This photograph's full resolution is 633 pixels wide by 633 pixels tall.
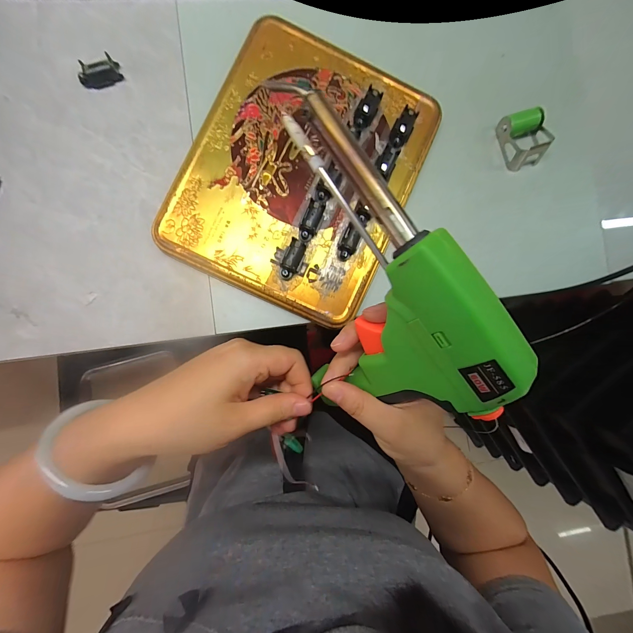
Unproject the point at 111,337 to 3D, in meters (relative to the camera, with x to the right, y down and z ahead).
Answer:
(-0.181, 0.019, 0.259)

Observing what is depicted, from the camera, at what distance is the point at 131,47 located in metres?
0.275

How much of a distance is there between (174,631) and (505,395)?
21.6 cm

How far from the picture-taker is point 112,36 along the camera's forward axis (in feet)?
0.901

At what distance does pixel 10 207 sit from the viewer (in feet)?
0.859

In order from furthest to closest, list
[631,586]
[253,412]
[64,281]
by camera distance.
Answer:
[631,586], [64,281], [253,412]

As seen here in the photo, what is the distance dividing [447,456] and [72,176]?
1.291 ft

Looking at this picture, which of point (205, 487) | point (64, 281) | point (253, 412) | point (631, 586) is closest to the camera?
point (253, 412)

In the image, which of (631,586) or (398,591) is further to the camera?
(631,586)

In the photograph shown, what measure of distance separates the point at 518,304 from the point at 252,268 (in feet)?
3.023

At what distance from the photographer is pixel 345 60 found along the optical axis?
0.891 feet

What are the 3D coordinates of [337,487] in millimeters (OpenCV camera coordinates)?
(24, 197, 329)

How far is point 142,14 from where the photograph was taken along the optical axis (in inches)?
10.94

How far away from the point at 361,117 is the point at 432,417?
25.5cm

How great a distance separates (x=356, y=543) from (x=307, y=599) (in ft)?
0.154

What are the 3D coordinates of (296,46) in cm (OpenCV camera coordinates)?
(-1.8, -24.5, 26.9)

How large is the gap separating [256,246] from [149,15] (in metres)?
0.240

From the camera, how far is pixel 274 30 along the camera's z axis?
26.8 centimetres

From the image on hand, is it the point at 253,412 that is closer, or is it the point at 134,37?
the point at 253,412

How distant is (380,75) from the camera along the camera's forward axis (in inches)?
10.77

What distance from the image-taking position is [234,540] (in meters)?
0.211

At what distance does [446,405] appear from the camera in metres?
0.153

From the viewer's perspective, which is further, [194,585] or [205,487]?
[205,487]
